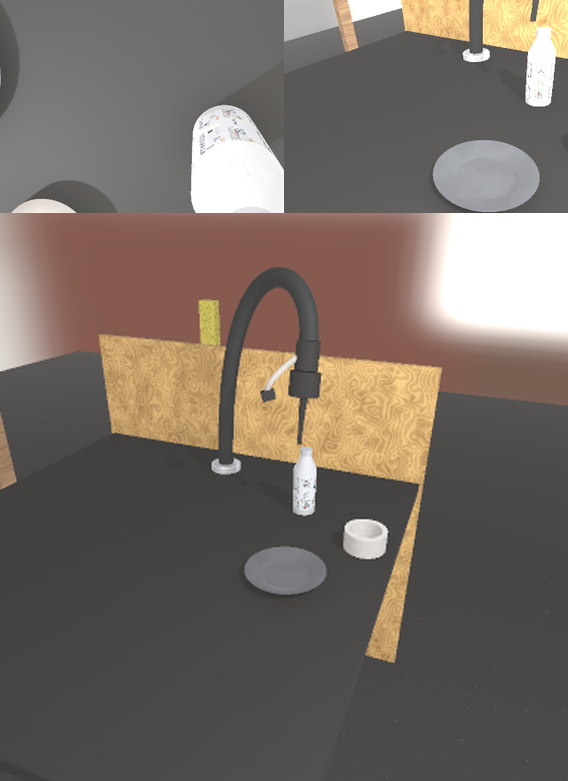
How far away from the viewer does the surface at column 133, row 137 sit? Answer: It's roughly 326 mm from the lens.
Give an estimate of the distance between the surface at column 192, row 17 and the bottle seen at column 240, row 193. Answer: Around 178 mm.
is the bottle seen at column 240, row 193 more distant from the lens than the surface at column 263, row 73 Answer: no
